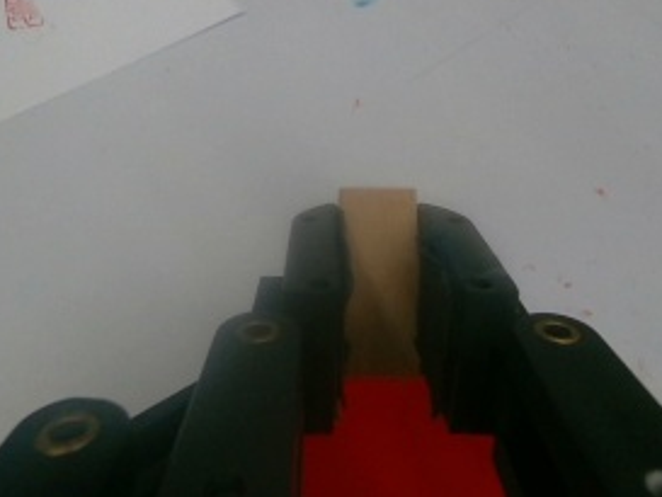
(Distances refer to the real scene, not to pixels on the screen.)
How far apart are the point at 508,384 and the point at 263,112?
15.2 cm

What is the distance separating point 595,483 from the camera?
50mm

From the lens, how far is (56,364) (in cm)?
15.2

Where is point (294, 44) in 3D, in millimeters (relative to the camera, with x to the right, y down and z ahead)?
(-15, -84, 216)

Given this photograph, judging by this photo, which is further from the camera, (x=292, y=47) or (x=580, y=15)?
(x=580, y=15)

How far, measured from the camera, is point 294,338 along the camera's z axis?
7.2 centimetres

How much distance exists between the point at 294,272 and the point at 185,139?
12.3 centimetres

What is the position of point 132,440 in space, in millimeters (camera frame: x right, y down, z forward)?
(-23, 22, 62)

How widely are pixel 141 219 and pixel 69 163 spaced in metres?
0.034

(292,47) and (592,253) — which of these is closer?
(592,253)

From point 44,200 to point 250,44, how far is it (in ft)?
0.326

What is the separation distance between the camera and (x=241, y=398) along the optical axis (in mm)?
61

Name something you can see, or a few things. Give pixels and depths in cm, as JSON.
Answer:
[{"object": "small tan wooden block", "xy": [379, 246], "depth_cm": 9.9}]

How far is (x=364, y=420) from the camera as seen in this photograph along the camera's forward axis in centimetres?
14.8

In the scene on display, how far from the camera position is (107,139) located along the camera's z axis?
0.185 meters

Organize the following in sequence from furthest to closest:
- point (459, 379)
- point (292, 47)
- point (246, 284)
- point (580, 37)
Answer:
point (580, 37) → point (292, 47) → point (246, 284) → point (459, 379)

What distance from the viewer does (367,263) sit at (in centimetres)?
9.8

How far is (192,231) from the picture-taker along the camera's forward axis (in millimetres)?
175
